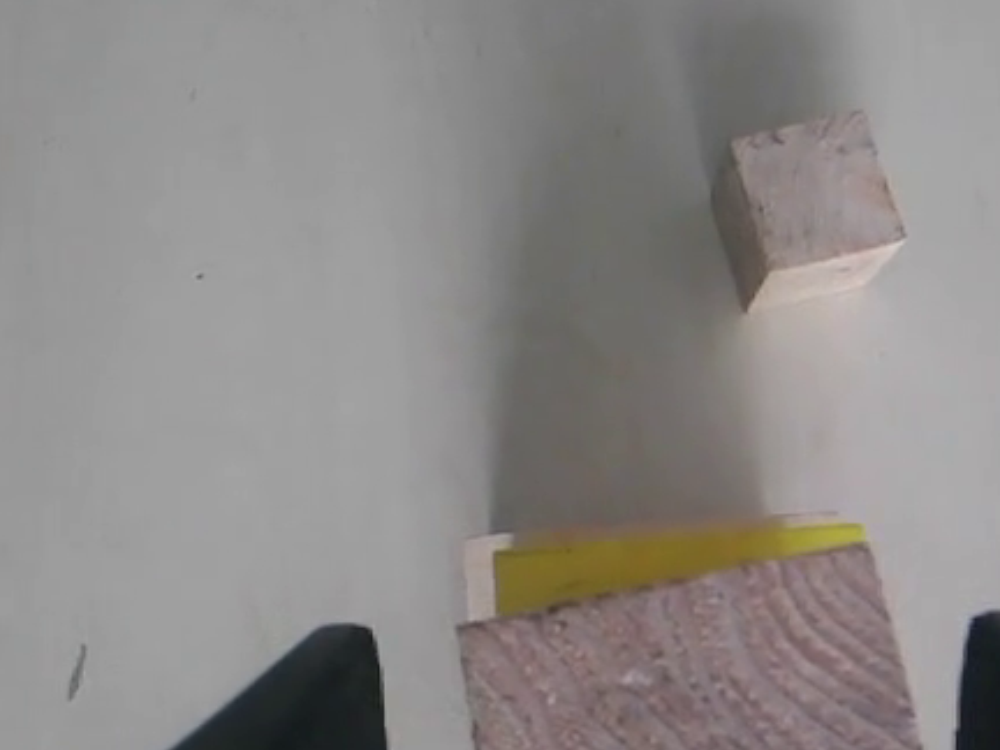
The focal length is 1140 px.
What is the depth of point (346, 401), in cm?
32.4
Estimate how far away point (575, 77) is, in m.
0.352
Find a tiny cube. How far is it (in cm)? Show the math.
Pixel: (809, 221)
Opposite edges: (721, 231), (889, 189)
Apparent span = sqrt((889 - 721)**2 + (231 - 189)**2) = 173 px
Real span ~ 5.0 cm
Depth = focal length * real span / apparent span = 1140 * 5.0 / 173 = 32.9 cm
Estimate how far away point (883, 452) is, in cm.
33.3
